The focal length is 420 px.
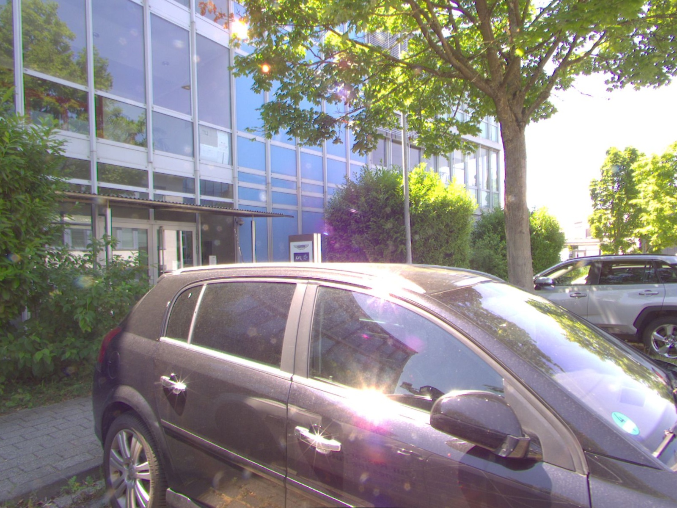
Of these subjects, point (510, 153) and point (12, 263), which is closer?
point (12, 263)

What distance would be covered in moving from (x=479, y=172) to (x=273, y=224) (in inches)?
529

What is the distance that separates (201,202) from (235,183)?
4.20 ft

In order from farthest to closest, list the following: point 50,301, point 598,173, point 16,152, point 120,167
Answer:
1. point 598,173
2. point 120,167
3. point 50,301
4. point 16,152

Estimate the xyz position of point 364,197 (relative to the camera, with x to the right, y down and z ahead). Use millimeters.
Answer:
(714, -1470, 11211)

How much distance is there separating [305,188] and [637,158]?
72.4 ft

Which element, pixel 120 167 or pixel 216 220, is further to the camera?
pixel 216 220

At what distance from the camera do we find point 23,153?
4891 mm

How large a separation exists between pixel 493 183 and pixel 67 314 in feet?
70.1

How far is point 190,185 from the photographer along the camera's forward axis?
38.6 feet

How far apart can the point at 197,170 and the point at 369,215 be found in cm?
452

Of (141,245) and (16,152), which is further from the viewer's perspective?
(141,245)

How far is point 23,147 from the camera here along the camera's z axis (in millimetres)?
4758

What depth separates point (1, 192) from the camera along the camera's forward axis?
4.40m

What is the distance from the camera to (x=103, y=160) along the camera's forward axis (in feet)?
29.4

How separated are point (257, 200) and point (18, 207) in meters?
7.84

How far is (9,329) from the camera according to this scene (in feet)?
16.5

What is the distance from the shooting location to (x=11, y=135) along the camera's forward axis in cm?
426

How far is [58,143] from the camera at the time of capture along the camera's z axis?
5000mm

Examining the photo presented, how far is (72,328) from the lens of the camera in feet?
17.8

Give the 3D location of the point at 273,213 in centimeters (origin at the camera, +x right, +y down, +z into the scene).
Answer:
(-195, -117, 1267)

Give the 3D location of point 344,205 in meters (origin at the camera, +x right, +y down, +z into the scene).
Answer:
(0.19, -1.29, 11.57)

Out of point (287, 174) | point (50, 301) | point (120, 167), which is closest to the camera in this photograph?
point (50, 301)
